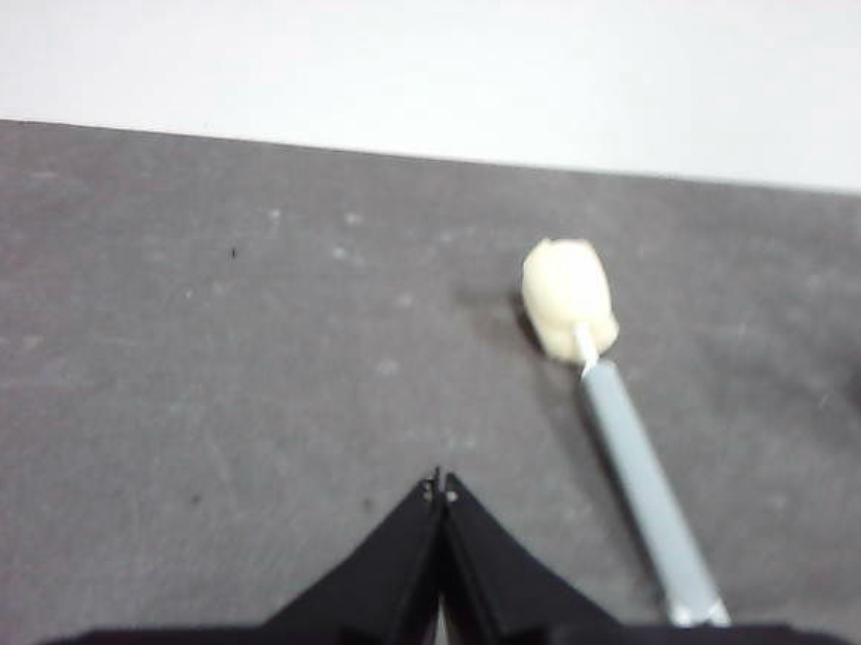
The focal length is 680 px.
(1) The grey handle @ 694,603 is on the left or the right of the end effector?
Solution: Right.
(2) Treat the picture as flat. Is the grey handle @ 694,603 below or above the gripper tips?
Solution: Below.
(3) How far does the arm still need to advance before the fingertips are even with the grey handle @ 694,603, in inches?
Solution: 4.1 inches.
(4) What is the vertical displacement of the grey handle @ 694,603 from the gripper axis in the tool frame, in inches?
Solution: 4.5 inches down.
